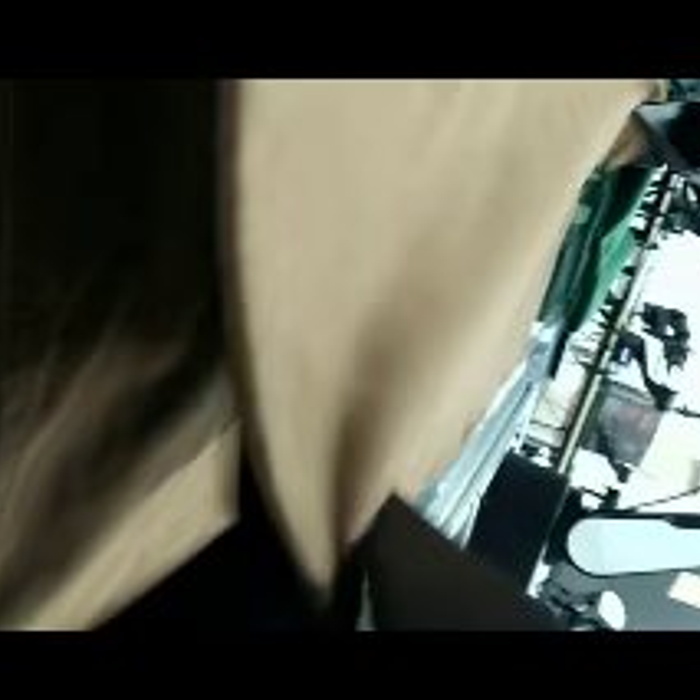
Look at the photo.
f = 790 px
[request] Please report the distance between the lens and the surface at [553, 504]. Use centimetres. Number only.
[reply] 76.1
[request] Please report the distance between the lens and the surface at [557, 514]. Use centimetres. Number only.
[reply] 75.9
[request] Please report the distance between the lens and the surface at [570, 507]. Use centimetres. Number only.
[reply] 76.8
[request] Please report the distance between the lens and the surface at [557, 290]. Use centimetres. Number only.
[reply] 91.1
